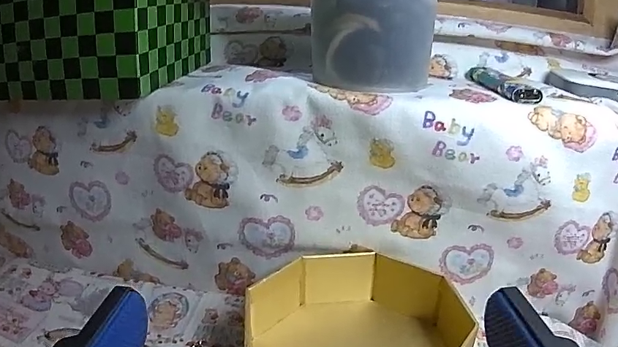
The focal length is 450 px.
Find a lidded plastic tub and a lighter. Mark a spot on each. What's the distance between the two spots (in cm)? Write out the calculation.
Lidded plastic tub: at (371, 6), depth ≈ 24.7 cm
Lighter: at (506, 85), depth ≈ 26.9 cm
Difference in the image plane ≈ 9.9 cm
Depth difference = 26.9 - 24.7 = 2.2 cm
Straight-line distance = √(difference in the image plane² + depth difference²) = √(9.9² + 2.2²) = 10.1 cm
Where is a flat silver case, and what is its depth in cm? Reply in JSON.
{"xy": [609, 93], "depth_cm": 26.2}
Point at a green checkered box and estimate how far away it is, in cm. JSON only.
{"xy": [69, 1], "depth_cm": 22.0}
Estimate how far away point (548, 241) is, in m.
0.259
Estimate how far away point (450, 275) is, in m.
0.281
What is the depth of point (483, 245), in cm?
27.2
